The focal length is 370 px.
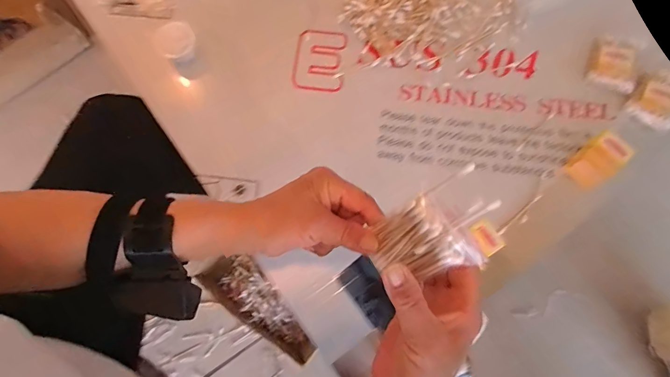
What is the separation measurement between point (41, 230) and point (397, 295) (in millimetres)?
269

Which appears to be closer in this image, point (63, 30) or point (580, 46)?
point (580, 46)

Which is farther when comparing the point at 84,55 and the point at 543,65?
the point at 84,55

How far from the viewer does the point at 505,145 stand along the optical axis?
0.47 meters

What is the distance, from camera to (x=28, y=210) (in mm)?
272

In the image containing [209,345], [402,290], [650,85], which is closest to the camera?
[402,290]

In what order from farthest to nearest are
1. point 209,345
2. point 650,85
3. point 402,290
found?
point 209,345
point 650,85
point 402,290

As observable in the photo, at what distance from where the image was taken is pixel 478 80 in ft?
1.62

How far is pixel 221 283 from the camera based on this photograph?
0.86m

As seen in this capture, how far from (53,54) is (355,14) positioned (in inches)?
38.19

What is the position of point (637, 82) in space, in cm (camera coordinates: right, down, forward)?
(38.8, -13.7, 47.1)

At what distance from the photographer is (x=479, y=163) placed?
1.540 ft

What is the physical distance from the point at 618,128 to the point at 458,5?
10.53 inches

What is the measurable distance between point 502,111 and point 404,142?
0.14 m

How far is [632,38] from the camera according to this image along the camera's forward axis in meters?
0.48

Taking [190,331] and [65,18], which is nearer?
[190,331]

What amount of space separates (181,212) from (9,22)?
3.878 ft

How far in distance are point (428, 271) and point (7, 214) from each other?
0.31 meters

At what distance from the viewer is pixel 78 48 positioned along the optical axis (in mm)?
1035

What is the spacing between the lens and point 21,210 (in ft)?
0.88

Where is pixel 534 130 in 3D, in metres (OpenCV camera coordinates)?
(0.260, -0.075, 0.476)

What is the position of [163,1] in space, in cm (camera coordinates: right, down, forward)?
(-24.7, -26.9, 52.7)

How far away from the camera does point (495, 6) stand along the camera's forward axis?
513 millimetres
